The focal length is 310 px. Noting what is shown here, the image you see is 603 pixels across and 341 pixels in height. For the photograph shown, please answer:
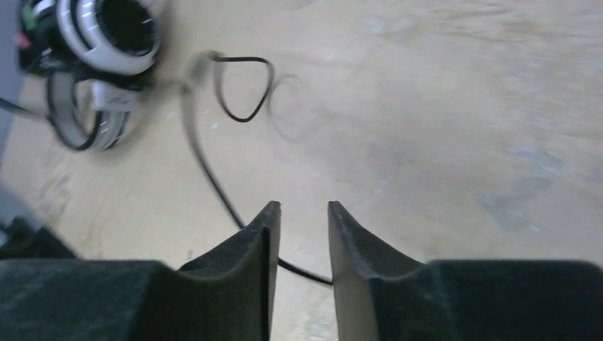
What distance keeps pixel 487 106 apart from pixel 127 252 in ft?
1.327

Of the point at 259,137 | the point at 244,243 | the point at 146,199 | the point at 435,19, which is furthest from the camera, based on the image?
the point at 146,199

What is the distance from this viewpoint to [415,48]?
0.782ft

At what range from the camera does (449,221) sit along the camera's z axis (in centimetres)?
21.6

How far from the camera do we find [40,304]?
3.1 centimetres

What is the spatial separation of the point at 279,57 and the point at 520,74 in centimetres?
19.8

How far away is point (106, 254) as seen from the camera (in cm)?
39.1

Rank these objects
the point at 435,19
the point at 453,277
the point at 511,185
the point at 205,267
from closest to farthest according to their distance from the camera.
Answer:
the point at 453,277 → the point at 205,267 → the point at 511,185 → the point at 435,19

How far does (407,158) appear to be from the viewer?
23.3 centimetres

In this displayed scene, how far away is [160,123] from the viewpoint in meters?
0.367

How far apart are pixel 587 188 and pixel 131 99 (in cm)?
42.5

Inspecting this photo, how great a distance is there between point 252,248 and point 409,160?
17.5 cm

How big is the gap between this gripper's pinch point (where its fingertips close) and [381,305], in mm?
101

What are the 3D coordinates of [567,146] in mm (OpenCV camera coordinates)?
(162, -18, 190)

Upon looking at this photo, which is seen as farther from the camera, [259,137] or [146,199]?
[146,199]

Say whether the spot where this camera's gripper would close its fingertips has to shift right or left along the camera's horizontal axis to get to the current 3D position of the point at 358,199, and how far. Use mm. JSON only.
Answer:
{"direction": "right", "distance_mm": 42}

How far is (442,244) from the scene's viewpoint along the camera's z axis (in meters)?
0.216

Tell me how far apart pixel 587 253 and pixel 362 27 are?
224 millimetres

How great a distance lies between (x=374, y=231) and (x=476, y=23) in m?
0.170

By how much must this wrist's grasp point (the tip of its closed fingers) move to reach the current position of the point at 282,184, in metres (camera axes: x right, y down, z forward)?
(-0.021, -0.007, 0.132)

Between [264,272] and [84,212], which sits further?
[84,212]

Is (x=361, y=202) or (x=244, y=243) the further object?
(x=361, y=202)

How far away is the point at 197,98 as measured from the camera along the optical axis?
343mm

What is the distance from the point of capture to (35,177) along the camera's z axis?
49.7 centimetres

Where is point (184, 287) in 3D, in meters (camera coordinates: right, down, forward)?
(-0.017, 0.015, 0.042)

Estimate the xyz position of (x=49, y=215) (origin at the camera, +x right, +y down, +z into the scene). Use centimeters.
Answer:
(-39.3, 6.1, 46.5)

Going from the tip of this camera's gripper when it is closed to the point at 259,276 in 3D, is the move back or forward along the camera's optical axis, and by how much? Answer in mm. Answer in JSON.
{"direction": "back", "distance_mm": 62}
